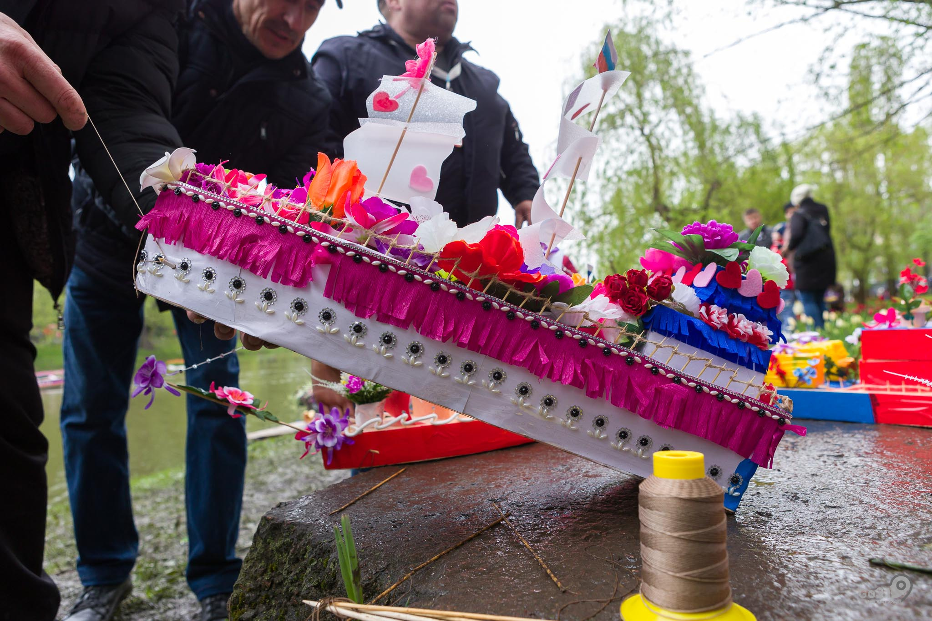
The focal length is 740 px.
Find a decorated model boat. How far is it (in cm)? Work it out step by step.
Position in the image: (472, 293)
Opposite edges: (145, 182), (798, 428)
Span in pixels = √((798 - 145)² + (428 - 182)²) = 698 px
Physical span ≈ 81.2 cm
Distance from the camera = focal length × physical span / span in pixels = 740 × 81.2 / 698 = 86.1 cm
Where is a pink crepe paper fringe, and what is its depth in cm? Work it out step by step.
Position in the image: (463, 326)
Opposite edges: (156, 209), (803, 433)
Span in pixels = √((803 - 156)² + (433 - 209)²) = 685 px
Physical span ≈ 78.9 cm
Distance from the camera = focal length × physical span / span in pixels = 740 × 78.9 / 685 = 85.2 cm
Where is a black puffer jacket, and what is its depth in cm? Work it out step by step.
Position in the image: (482, 126)
Opposite edges: (327, 40), (536, 191)
Span in pixels = √((536 - 327)² + (191 - 40)²) = 258 px
Physical span ≈ 53.3 cm
Distance from the camera = focal length × physical span / span in pixels = 740 × 53.3 / 258 = 152.9 cm
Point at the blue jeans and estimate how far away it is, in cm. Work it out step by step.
Position in the image: (108, 451)
Opposite edges: (80, 270), (198, 597)
Span in pixels = √((198 - 80)² + (597 - 270)²) = 348 px
Physical span ≈ 62.7 cm
Distance from the camera = focal length × physical span / span in pixels = 740 × 62.7 / 348 = 133.3 cm
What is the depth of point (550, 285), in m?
0.871
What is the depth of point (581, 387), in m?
0.855
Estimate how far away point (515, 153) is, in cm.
168.3
